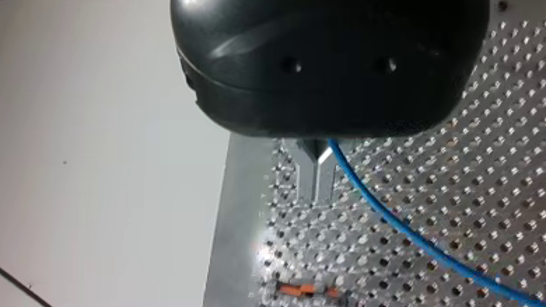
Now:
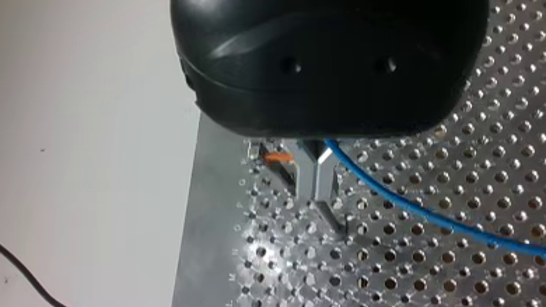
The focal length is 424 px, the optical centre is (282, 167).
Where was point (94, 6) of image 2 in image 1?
[128, 69]
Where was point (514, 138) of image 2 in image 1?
[493, 235]
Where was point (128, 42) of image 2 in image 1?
[158, 108]
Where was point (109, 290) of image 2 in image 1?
out of view
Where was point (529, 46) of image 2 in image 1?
[513, 151]
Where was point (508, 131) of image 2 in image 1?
[489, 228]
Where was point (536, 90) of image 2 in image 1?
[516, 193]
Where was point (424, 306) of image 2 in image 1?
out of view
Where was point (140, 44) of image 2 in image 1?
[169, 111]
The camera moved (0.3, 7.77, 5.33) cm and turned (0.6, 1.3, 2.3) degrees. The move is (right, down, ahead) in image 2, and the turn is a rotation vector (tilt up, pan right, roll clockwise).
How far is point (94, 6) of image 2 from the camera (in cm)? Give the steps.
Match in image 1: (128, 69)
Lens distortion: small
Corrected for the turn = (128, 69) rotated by (-0.6, -1.3, -2.3) degrees = (114, 79)
Parallax in y = 79 - 6 = 73 px
Pixels from centre = 79 - 167 = -88 px
Depth = (focal length · move down - pixels from centre · move ahead) / parallax = (424 · 7.77 - (-88) · 5.33) / 73 = (3294.48 - (-469.04)) / 73 = 3763.52 / 73 = 51.6 cm
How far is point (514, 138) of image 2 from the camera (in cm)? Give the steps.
Match in image 1: (493, 235)
Lens distortion: small
Corrected for the turn = (493, 235) rotated by (-0.6, -1.3, -2.3) degrees = (484, 231)
Parallax in y = 231 - 138 = 93 px
Pixels from centre = 231 - 167 = 64 px
Depth = (focal length · move down - pixels from centre · move ahead) / parallax = (424 · 7.77 - 64 · 5.33) / 93 = (3294.48 - 341.12) / 93 = 2953.36 / 93 = 31.8 cm
